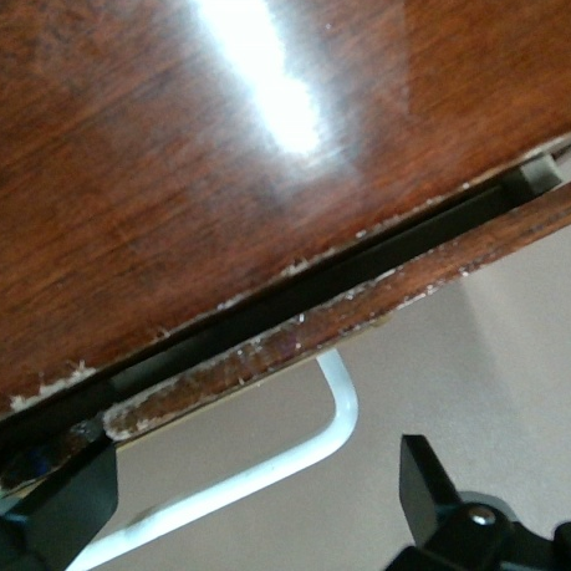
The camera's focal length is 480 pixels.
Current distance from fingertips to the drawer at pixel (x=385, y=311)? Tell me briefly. About 8.2 cm straight-line.
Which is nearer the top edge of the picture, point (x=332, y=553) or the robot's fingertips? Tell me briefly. The robot's fingertips are nearer the top of the picture than point (x=332, y=553).
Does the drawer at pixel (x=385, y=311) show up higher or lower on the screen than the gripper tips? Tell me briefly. In the image, the drawer at pixel (x=385, y=311) appears higher than the gripper tips.
